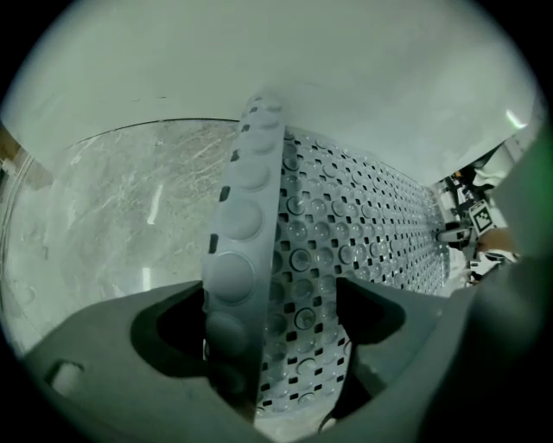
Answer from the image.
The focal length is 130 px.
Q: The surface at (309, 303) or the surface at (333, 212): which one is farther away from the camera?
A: the surface at (333, 212)
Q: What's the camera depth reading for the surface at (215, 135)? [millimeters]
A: around 138 mm
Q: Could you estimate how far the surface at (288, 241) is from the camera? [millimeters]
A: around 116 mm
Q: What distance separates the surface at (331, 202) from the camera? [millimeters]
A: around 136 mm
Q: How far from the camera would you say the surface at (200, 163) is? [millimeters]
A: around 122 mm
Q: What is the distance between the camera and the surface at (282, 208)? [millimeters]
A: around 126 mm
